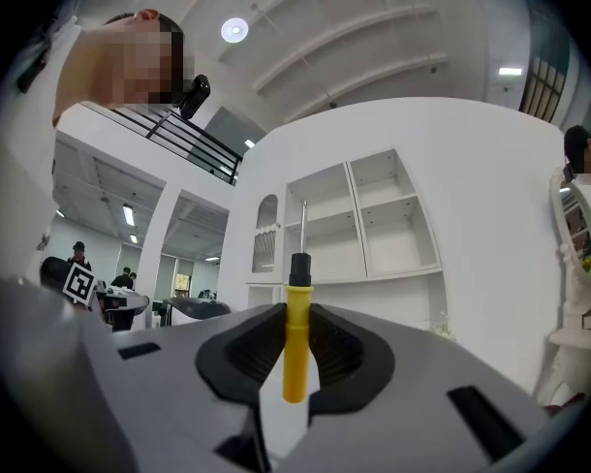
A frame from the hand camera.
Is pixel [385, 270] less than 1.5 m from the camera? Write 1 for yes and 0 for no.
1
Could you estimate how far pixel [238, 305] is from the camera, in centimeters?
It's about 133.7 cm away.
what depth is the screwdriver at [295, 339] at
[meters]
Depth: 0.102 m.
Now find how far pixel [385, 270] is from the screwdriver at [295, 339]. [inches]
Best guess: 30.0 in.
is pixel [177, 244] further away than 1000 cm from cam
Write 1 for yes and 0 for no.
0
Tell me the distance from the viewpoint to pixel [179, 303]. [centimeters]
Estimated at 95.0 cm.
